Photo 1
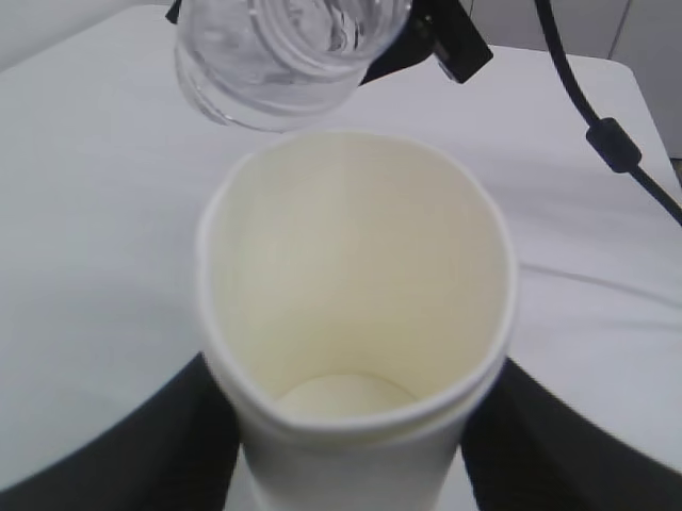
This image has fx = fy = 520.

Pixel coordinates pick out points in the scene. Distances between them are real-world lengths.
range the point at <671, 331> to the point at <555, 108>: 266 mm.
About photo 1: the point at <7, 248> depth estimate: 297 mm.
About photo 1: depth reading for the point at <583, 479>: 66 mm.
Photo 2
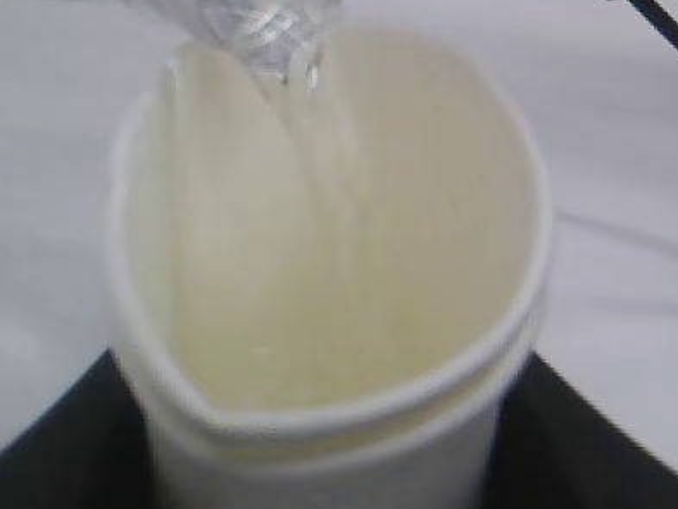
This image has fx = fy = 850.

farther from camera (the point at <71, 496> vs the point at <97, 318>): The point at <97, 318>.
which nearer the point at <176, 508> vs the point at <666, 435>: The point at <176, 508>.
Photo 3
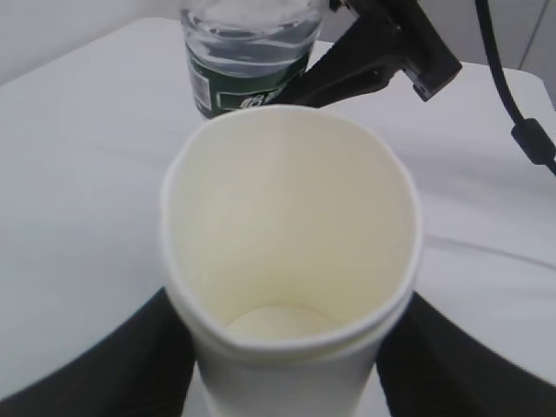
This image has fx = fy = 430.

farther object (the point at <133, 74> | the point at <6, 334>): The point at <133, 74>.
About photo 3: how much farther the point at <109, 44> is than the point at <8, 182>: 264 mm.
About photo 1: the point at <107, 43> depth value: 567 mm.
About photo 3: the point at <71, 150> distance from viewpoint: 372 mm.
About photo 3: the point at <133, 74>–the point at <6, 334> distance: 363 mm.
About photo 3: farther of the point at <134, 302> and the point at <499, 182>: The point at <499, 182>.
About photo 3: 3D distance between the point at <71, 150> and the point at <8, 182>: 58 mm.
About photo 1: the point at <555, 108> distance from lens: 475 mm.
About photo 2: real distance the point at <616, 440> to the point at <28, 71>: 299 mm.
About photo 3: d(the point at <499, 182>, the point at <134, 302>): 301 mm.
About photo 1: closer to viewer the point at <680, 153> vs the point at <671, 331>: The point at <671, 331>.
